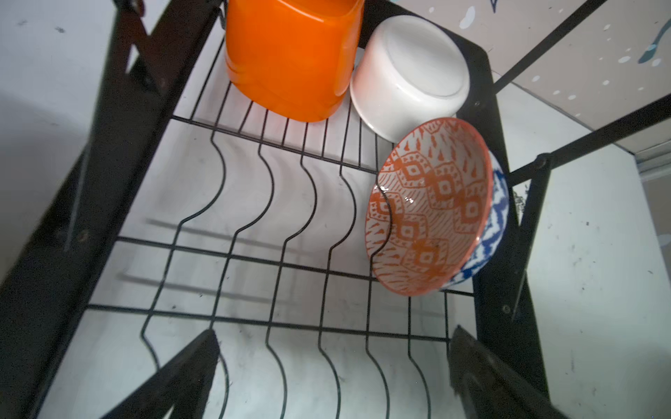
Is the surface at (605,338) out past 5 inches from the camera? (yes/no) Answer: Yes
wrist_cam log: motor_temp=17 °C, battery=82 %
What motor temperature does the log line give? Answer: The log gives a motor temperature of 17 °C.
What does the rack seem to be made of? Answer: It seems to be made of black-coated metal.
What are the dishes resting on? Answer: A black wire dish rack
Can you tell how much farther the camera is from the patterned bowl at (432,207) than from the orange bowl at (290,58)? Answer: 1.1 inches
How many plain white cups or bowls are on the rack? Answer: There is one plain white one.
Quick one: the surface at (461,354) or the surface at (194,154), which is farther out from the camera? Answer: The surface at (194,154)
